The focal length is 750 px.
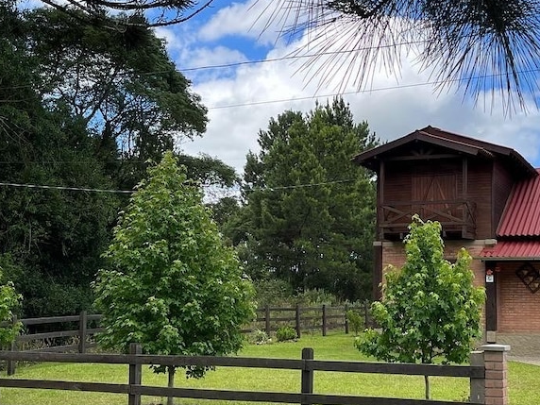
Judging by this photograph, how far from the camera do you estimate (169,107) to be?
27819mm

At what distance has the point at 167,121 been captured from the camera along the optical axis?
96.7 feet

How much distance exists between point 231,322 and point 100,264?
1607cm

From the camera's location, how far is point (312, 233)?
41.4 m

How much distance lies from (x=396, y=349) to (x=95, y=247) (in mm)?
17732

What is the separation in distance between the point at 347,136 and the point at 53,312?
22.7 meters

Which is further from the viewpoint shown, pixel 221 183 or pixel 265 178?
pixel 265 178

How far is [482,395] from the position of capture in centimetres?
714

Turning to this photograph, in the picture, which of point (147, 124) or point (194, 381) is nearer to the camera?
point (194, 381)

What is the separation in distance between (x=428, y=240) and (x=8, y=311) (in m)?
7.22

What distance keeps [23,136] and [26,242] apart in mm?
3205

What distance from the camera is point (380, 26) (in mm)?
2748

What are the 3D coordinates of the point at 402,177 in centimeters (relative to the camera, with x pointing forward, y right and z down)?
(2423, 431, -82)

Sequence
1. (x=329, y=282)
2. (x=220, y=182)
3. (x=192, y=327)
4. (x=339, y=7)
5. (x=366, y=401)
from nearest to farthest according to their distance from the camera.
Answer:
(x=339, y=7) < (x=366, y=401) < (x=192, y=327) < (x=220, y=182) < (x=329, y=282)

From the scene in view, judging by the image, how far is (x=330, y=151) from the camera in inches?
1660

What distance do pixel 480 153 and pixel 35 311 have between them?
14634 mm

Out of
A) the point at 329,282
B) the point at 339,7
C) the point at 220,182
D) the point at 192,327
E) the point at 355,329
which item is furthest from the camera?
the point at 329,282

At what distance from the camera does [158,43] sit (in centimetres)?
2441

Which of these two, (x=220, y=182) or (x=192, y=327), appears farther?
(x=220, y=182)

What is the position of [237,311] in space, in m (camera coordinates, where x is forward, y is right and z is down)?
(11.37, -0.48, 1.64)

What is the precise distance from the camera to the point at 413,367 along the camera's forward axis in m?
7.57

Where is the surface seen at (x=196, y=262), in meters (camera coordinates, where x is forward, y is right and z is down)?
(11.53, -1.10, 0.92)

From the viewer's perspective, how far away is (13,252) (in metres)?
23.4
